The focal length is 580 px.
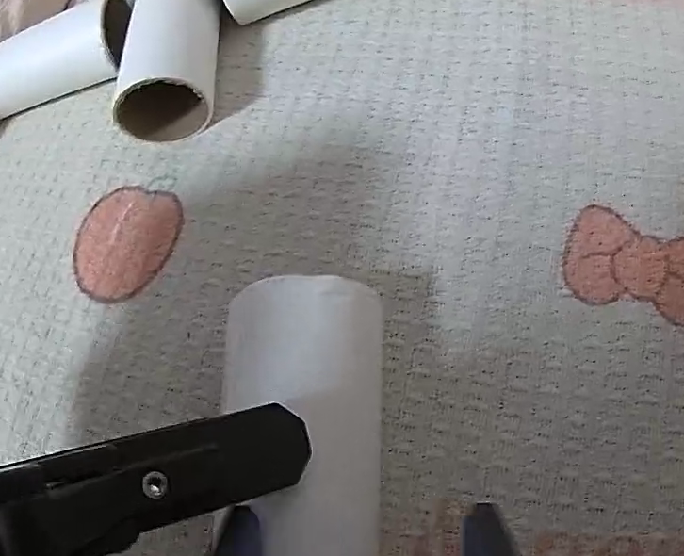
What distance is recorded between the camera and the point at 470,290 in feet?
0.576

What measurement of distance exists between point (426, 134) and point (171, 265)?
0.346 ft

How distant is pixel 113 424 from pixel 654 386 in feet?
0.584

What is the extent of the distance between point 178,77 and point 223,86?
41 millimetres

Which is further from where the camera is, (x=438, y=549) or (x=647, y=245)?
(x=647, y=245)

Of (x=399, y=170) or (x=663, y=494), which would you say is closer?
(x=663, y=494)

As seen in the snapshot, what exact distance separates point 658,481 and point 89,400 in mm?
193

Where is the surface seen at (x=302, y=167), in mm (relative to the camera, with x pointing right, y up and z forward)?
(-15, 42, 215)

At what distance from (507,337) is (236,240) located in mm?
102

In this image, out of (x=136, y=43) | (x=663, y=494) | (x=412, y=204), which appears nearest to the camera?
(x=663, y=494)

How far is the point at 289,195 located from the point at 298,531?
0.128m

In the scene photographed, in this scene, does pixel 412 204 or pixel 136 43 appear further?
pixel 136 43

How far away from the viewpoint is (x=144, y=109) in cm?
23.8

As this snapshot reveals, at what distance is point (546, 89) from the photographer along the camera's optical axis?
7.90 inches

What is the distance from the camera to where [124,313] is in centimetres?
21.0

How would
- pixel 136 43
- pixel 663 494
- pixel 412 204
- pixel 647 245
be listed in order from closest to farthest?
pixel 663 494, pixel 647 245, pixel 412 204, pixel 136 43

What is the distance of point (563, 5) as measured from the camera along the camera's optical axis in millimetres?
217

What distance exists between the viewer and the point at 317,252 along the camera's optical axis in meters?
0.197

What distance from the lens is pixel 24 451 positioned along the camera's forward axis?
197 millimetres

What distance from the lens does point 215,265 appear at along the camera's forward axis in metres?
0.207

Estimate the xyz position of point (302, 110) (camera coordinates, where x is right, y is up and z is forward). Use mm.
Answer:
(-16, 68, 228)

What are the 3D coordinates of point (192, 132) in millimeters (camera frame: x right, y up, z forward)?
(-64, 64, 241)

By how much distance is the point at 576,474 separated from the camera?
0.143m
